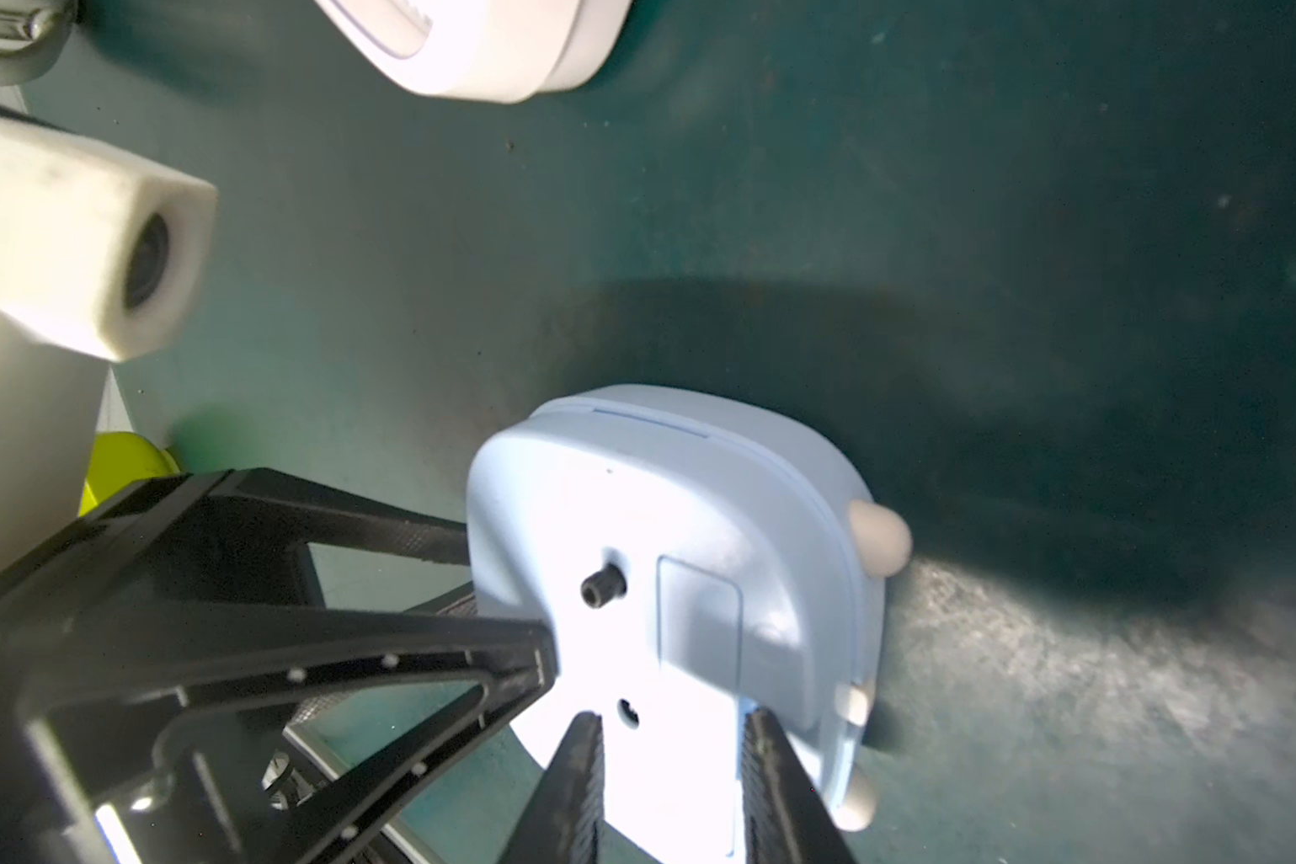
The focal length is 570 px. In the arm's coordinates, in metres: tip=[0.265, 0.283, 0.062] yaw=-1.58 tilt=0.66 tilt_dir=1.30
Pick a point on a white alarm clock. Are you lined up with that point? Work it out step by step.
White alarm clock: pixel (479, 13)
Spot straight below the gripper: (703, 700)
Error right in the picture: about -0.046 m
Error up in the picture: about 0.111 m
Picture right, in the arm's axes = (cos(yaw), sin(yaw)) = (cos(-1.58), sin(-1.58)) = (-0.009, -1.000)
Picture up, in the arm's axes = (-sin(yaw), cos(yaw)) = (1.000, -0.009)
Move = error right * picture right + error up * picture up = -0.046 * (-0.009, -1.000) + 0.111 * (1.000, -0.009) = (0.111, 0.045) m
Target = tip + move = (0.265, 0.283) + (0.111, 0.045) = (0.376, 0.328) m
Length of the move = sqrt(0.111^2 + 0.045^2) = 0.120 m
Lined up (within 0.02 m)? 0.120 >= 0.02, so no
